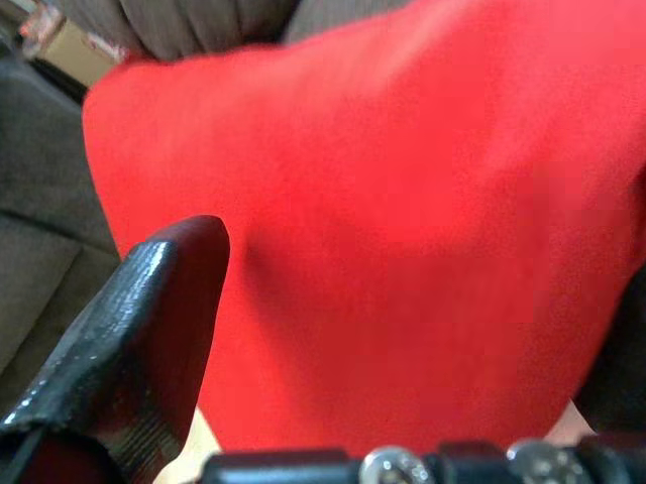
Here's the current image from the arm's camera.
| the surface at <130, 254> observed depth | 0.07 meters |
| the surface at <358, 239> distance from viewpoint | 0.09 meters |
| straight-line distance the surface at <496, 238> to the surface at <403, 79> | 0.04 meters |
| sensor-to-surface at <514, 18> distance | 0.07 meters |
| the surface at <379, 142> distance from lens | 0.08 meters |
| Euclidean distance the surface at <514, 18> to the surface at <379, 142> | 0.03 meters |
